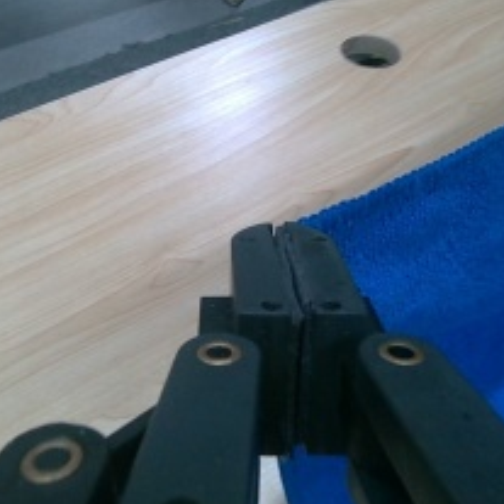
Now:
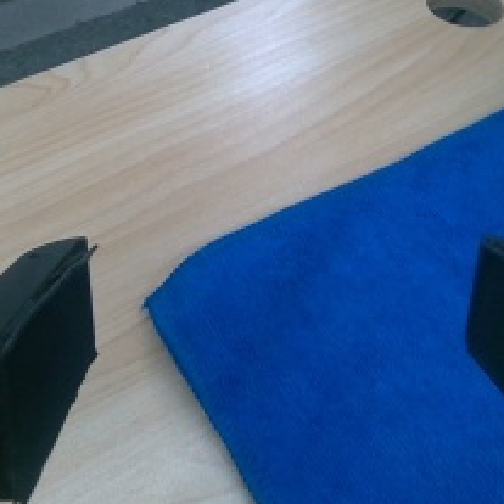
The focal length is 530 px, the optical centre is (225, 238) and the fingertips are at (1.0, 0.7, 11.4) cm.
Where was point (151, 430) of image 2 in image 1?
[126, 364]
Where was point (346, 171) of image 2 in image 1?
[275, 178]
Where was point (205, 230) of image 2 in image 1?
[164, 223]
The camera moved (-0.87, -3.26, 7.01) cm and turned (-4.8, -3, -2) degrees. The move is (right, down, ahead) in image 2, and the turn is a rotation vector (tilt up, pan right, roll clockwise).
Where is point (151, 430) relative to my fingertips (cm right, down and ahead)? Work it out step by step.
Same point in image 1: (126, 364)
Lens distortion: small
With the camera's turn undone = (126, 364) rotated by (4.8, 3, 2) degrees = (152, 314)
Parallax in y = 314 − 430 = -116 px
Pixels from centre = 314 − 238 = 76 px
Depth = (focal length × move down − pixels from centre × move ahead) ÷ parallax = (530 × (-3.26) − 76 × 7.01) ÷ (-116) = (-1727.8 − 532.76) ÷ (-116) = -2260.56 ÷ (-116) = 19.5 cm
Right of the camera = (x − centre x) × depth ÷ focal length = (151 − 225) × 19.5 ÷ 530 = -2.7 cm
Down from the camera = (y − centre y) × depth ÷ focal length = (430 − 238) × 19.5 ÷ 530 = 7.1 cm
Offset = (right, down, depth) − fingertips = (-2.7, 7.1, 19.5) − (1.0, 0.7, 11.4) = (-3.7, 6.4, 8.1) cm
Between the fingers? no
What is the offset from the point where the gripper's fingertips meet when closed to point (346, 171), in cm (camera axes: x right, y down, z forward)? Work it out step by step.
Same point in image 1: (275, 178)
Lens distortion: small
With the camera's turn undone = (275, 178) rotated by (4.8, 3, 2) degrees = (307, 134)
Parallax in x = 307 − 346 = -39 px
Pixels from centre = 307 − 225 = 82 px
Depth = (focal length × move right − pixels from centre × move ahead) ÷ parallax = (530 × (-0.87) − 82 × 7.01) ÷ (-39) = (-461.1 − 574.82) ÷ (-39) = -1035.92 ÷ (-39) = 26.6 cm
Right of the camera = (x − centre x) × depth ÷ focal length = (346 − 225) × 26.6 ÷ 530 = 6.1 cm
Down from the camera = (y − centre y) × depth ÷ focal length = (171 − 238) × 26.6 ÷ 530 = -3.4 cm
Offset = (right, down, depth) − fingertips = (6.1, -3.4, 26.6) − (1.0, 0.7, 11.4) = (5.1, -4.1, 15.2) cm
Between the fingers? no
